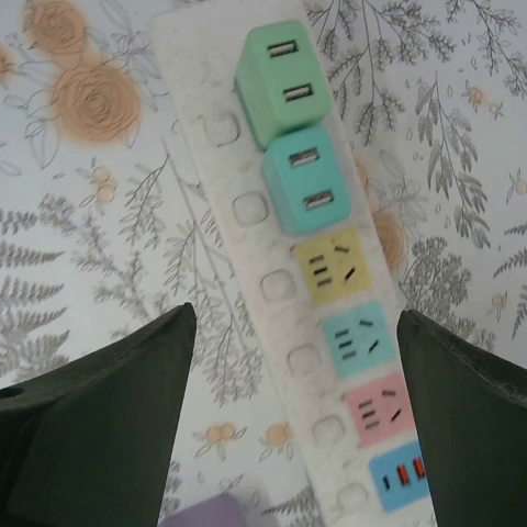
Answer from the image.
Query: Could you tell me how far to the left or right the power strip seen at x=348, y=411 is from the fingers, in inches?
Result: 1.1 inches right.
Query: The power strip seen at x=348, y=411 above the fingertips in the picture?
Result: No.
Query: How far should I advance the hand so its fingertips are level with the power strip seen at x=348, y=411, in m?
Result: 0.007 meters.
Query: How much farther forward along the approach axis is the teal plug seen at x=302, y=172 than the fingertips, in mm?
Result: 58 millimeters.
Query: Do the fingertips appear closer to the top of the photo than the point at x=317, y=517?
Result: Yes.
